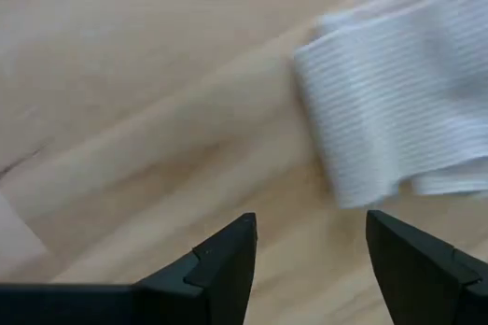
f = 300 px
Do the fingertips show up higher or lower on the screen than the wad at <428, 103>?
Lower
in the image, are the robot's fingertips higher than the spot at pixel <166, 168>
No
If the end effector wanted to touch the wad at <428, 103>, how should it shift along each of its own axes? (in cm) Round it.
Right 6 centimeters, up 4 centimeters, forward 6 centimeters
